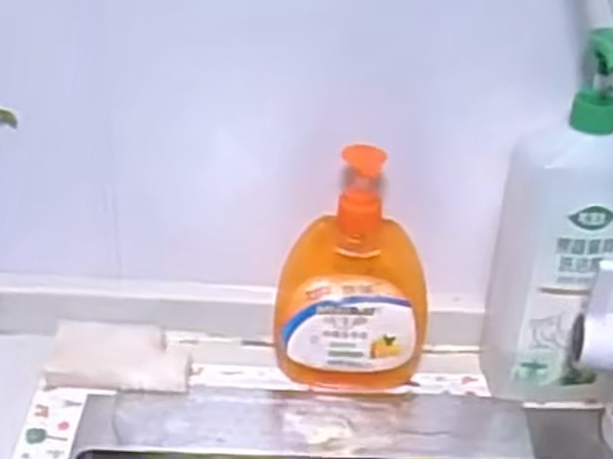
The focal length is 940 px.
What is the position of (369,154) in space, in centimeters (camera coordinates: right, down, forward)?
(4.2, -5.0, 61.8)

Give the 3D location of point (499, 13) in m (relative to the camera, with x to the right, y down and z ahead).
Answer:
(0.124, -0.138, 0.596)

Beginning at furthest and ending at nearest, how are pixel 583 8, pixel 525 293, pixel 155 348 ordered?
pixel 155 348, pixel 525 293, pixel 583 8

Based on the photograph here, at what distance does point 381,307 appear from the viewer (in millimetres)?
657

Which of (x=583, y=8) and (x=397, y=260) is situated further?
(x=397, y=260)

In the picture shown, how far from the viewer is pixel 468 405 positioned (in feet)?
2.265

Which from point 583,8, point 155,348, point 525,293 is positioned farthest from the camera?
point 155,348

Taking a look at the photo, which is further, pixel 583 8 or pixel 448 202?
pixel 448 202

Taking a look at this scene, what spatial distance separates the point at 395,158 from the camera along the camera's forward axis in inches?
25.96

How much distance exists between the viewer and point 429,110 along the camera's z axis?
63.6cm

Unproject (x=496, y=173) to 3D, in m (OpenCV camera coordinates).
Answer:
(0.132, -0.039, 0.645)

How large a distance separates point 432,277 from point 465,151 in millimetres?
106

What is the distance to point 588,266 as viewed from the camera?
61.7 cm

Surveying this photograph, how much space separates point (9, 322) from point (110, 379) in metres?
0.115

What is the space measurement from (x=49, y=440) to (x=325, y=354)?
7.74 inches

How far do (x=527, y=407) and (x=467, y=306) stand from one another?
0.285 ft

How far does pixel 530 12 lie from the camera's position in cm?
58.7

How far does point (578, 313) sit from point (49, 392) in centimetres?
37.6

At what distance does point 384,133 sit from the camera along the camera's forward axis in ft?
2.159

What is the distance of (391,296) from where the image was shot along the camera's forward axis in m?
0.645

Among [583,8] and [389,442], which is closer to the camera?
[583,8]

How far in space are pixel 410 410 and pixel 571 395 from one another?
11.9cm

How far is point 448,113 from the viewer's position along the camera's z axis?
631mm
